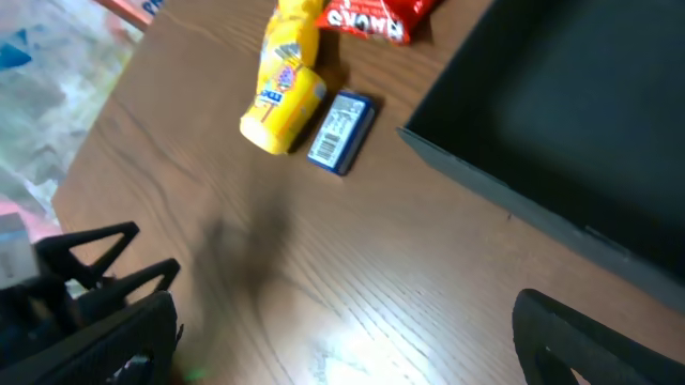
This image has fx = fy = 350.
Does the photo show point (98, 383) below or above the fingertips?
In the photo, point (98, 383) is below the fingertips.

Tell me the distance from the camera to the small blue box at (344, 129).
It's roughly 12.9 in from the lens.

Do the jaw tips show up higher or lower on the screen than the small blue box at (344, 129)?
In the photo, the jaw tips appear lower than the small blue box at (344, 129).

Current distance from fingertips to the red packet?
It measures 11.7 in.

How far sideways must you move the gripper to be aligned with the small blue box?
Roughly 0.1 in right.

